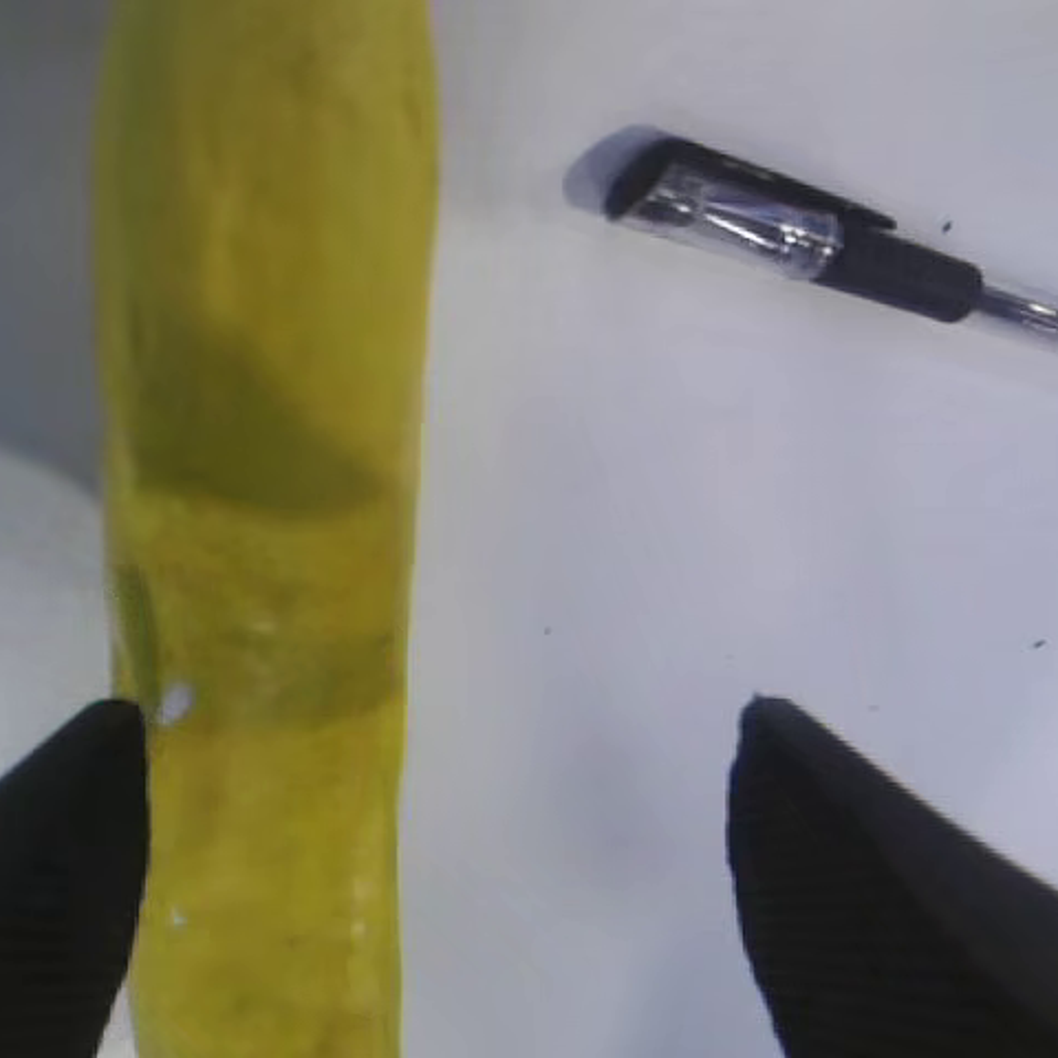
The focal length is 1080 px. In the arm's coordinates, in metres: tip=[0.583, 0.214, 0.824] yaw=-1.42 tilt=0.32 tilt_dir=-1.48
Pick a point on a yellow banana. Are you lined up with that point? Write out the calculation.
Yellow banana: at (267, 192)
Going straight down, the gripper lands at: (397, 694)
Gap right in the picture ≈ -0.015 m
Gap up in the picture ≈ 0.063 m
Picture right, in the arm's axes = (cos(yaw), sin(yaw)) = (cos(-1.42), sin(-1.42)) = (0.150, -0.989)
Picture up, in the arm's axes = (-sin(yaw), cos(yaw)) = (0.989, 0.150)
Move = gap right * picture right + gap up * picture up = -0.015 * (0.150, -0.989) + 0.063 * (0.989, 0.150) = (0.060, 0.024) m
New position = tip + move = (0.583, 0.214) + (0.060, 0.024) = (0.643, 0.238) m
Length of the move = sqrt(0.060^2 + 0.024^2) = 0.065 m
Lined up (within 0.02 m)? 0.065 >= 0.02, so no
